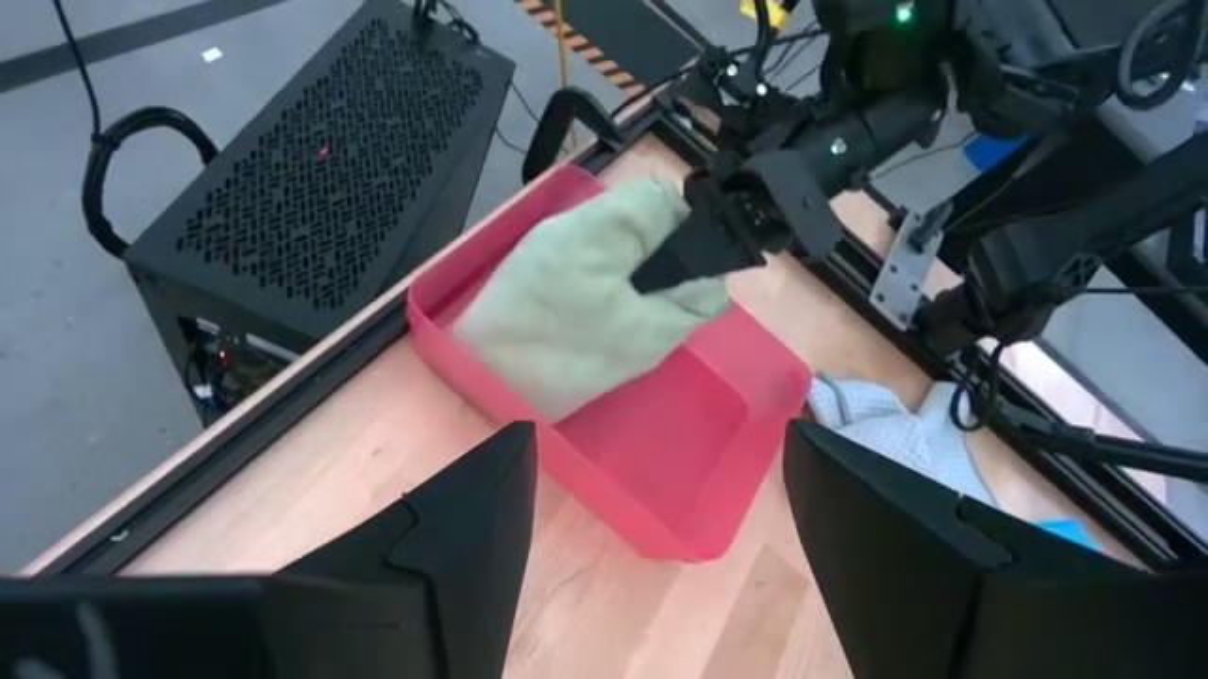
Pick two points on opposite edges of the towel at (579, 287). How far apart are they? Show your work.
True size ≈ 11.4 cm
Edge pixels: (544, 223), (630, 378)
Apparent size = √((630 − 544)² + (378 − 223)²) = 177 px
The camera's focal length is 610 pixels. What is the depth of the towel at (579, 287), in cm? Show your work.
Depth = focal length × true size ÷ apparent size = 610 × 11.4 ÷ 177 = 39.3 cm
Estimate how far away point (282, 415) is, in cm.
35.9
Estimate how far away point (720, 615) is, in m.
0.423
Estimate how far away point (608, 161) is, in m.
0.565
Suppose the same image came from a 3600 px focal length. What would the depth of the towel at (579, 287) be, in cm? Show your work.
Depth = focal length × true size ÷ apparent size = 3600 × 11.4 ÷ 177 = 231.9 cm
